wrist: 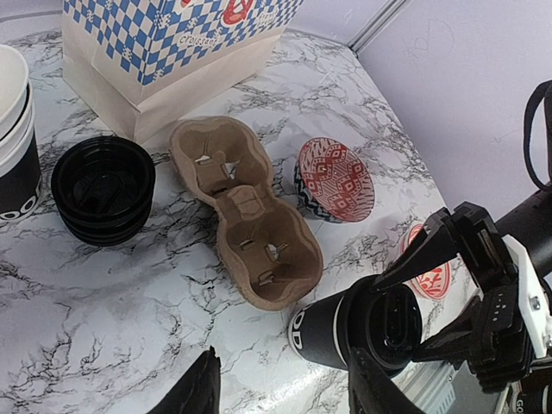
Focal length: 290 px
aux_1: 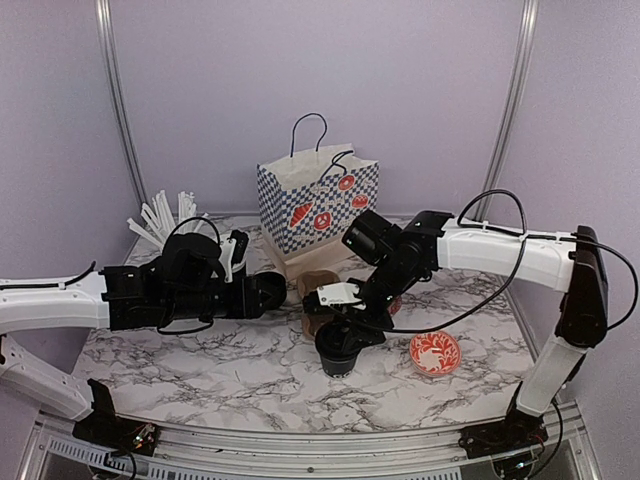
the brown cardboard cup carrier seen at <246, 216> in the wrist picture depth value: 11.0 in
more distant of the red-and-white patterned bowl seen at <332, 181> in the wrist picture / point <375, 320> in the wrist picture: the red-and-white patterned bowl seen at <332, 181> in the wrist picture
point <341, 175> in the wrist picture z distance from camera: 15.8 in
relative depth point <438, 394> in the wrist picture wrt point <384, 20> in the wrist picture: -11.4 in
